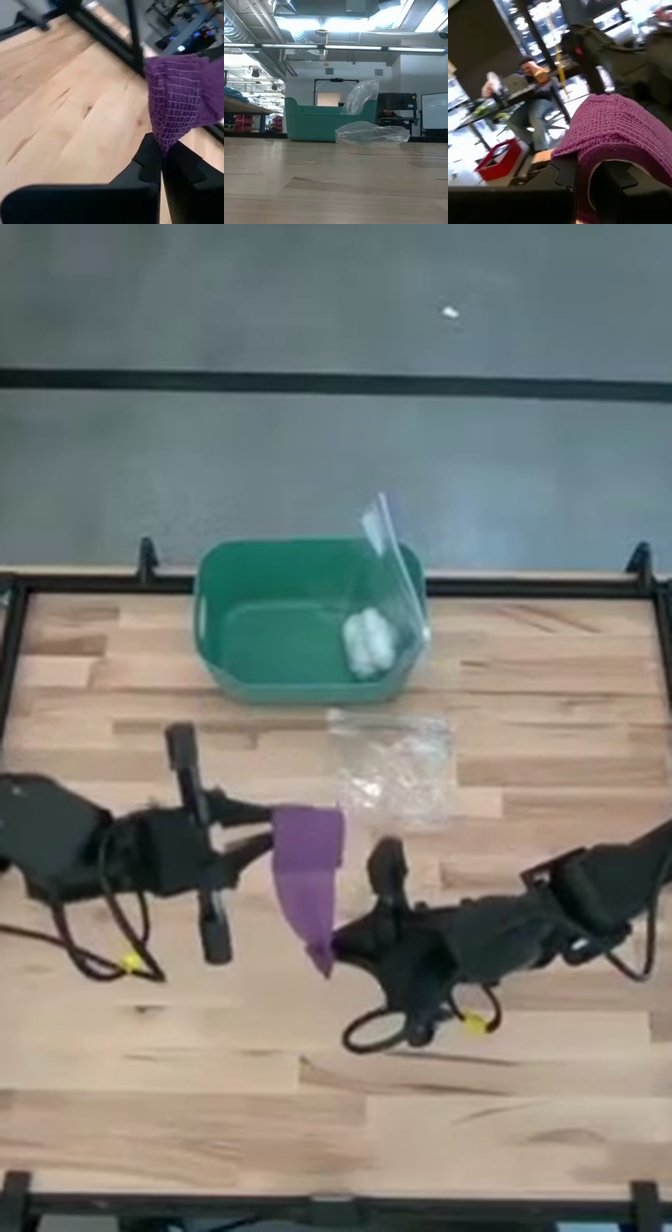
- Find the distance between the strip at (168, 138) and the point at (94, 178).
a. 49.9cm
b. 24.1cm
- b
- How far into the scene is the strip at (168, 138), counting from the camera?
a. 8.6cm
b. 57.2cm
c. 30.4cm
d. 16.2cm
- a
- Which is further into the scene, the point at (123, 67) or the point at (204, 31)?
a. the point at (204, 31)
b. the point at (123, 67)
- a
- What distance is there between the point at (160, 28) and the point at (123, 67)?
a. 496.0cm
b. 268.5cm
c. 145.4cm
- b
